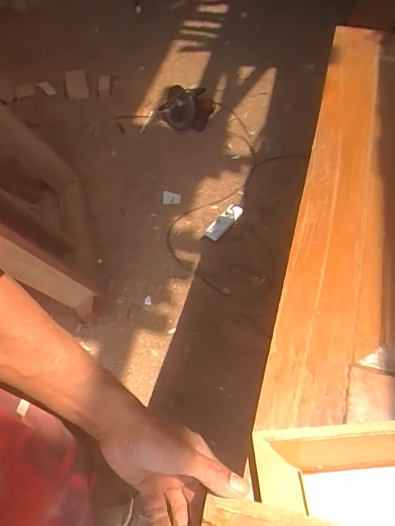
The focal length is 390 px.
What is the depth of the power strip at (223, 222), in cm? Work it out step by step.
Edge pixels: (240, 205), (208, 238)
True size ≈ 17.9 cm
Size in the image = √((240 − 208)² + (238 − 205)²) = 46 px
Distance = focal length × true size ÷ size in the image = 390 × 17.9 ÷ 46 = 151.8 cm
